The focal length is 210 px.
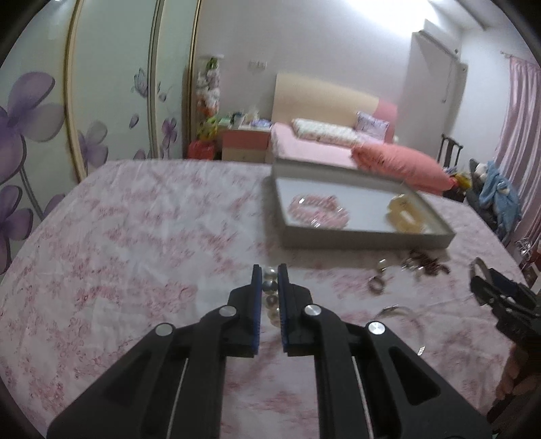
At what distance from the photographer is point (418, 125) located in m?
2.044

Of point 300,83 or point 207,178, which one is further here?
point 300,83

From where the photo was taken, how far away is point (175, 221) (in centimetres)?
25.7

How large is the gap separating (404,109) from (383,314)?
279.8 cm

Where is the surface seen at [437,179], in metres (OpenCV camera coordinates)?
(1.172, -0.286, 1.089)

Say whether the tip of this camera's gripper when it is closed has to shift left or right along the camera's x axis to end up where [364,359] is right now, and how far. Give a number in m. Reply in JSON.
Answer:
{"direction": "right", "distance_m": 0.032}

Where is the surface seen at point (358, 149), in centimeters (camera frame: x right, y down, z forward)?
(68.8, -55.1, 144.8)

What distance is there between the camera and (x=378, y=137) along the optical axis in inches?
77.54

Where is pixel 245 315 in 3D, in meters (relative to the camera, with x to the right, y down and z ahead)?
(-0.009, 0.036, 0.073)

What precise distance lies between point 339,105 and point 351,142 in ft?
1.770

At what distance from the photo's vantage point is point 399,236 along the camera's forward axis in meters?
0.246

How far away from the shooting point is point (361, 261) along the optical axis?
241 millimetres

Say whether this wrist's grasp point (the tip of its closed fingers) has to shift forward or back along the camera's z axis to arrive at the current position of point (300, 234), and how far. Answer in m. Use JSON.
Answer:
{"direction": "forward", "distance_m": 0.102}

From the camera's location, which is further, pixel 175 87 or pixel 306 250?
pixel 175 87

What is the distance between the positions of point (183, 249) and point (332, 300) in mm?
172

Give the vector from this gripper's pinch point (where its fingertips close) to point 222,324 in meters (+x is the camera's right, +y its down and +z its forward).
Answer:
(-0.016, 0.001, -0.066)

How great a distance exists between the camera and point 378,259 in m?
0.248

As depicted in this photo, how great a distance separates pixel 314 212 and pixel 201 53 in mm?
2249

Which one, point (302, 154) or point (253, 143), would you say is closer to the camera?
point (302, 154)

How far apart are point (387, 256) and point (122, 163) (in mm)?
556

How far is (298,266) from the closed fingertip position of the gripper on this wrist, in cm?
10.2

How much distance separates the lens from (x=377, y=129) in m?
1.939

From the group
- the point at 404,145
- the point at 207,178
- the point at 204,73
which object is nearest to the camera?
the point at 207,178

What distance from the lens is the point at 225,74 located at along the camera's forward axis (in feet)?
5.630

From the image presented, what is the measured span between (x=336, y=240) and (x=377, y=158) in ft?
3.959

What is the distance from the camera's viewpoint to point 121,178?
0.332m

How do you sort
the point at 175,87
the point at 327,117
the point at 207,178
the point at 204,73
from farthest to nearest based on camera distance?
1. the point at 327,117
2. the point at 204,73
3. the point at 175,87
4. the point at 207,178
